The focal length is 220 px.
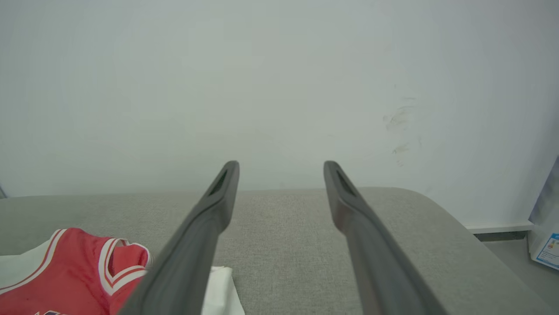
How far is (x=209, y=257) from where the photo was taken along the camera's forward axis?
7.2 cm

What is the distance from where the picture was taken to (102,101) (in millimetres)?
585

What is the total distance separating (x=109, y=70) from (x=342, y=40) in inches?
24.23

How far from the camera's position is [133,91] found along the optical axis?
574 mm

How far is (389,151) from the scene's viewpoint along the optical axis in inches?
24.73

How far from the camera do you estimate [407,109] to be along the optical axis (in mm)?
584

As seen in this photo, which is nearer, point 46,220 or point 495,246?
point 46,220

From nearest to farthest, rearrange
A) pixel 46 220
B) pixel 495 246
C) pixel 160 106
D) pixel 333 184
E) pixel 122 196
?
1. pixel 333 184
2. pixel 46 220
3. pixel 122 196
4. pixel 160 106
5. pixel 495 246

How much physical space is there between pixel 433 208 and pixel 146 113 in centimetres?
73.8

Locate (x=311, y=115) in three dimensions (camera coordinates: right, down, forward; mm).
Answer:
(91, -112, 592)

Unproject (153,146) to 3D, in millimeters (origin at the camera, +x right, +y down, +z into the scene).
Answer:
(-371, -27, 631)

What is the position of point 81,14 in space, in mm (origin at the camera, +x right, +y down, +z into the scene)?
(-495, -355, 504)

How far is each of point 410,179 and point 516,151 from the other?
0.346 meters

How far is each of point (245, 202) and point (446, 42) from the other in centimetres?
63.2

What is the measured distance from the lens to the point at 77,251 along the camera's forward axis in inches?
10.81

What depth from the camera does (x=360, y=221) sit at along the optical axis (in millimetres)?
72

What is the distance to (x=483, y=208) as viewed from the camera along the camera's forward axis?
70.4cm

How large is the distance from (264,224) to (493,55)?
0.725 m

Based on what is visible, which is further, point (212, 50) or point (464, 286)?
point (212, 50)

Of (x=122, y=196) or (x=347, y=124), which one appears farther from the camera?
(x=347, y=124)

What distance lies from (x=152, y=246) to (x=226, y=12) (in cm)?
52.0

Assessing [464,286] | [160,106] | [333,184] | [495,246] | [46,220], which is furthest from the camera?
[495,246]

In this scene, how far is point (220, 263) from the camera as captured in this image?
0.284 metres
